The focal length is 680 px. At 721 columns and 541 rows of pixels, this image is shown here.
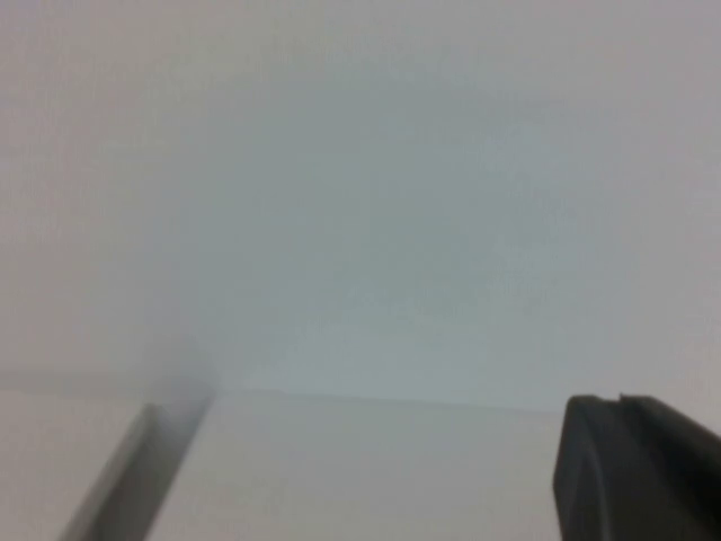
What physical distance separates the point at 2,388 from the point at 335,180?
41.1 cm

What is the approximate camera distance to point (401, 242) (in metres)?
0.57

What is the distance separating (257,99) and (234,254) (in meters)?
0.14

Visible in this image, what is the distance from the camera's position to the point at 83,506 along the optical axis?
53.4cm

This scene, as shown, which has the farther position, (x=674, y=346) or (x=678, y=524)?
(x=674, y=346)

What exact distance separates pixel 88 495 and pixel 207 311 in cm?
18.0

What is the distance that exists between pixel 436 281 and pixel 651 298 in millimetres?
179

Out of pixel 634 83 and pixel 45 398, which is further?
pixel 45 398

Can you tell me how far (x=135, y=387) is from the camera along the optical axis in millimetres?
679

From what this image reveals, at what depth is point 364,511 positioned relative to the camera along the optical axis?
1.882 feet

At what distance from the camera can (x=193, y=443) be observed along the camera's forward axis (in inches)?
25.42

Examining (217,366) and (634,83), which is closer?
(634,83)

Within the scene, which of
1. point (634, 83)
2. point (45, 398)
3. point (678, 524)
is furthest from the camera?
point (45, 398)

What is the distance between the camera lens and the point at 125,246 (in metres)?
0.60

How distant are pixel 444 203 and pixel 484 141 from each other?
0.06 metres

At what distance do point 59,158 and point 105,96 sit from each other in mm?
69

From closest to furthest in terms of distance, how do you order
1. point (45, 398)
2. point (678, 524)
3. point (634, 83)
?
point (678, 524) → point (634, 83) → point (45, 398)

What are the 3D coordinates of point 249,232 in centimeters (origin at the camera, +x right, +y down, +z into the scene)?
(-9.7, -3.8, 58.6)

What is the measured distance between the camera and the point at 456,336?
61.9 cm

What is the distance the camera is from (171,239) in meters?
0.59

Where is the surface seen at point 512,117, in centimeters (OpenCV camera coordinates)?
(11.1, -11.9, 51.2)

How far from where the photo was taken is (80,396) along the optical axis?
26.92 inches

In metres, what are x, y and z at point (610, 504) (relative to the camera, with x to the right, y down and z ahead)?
(0.032, 0.029, 0.089)
